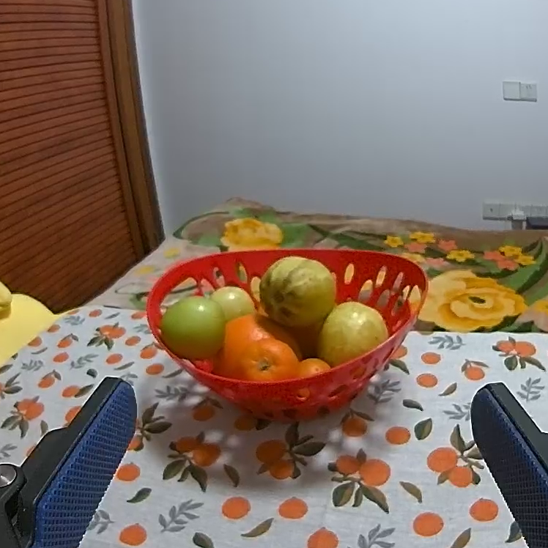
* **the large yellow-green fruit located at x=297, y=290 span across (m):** 0.061
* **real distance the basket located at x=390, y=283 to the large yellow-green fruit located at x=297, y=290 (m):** 0.123
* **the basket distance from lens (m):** 0.437
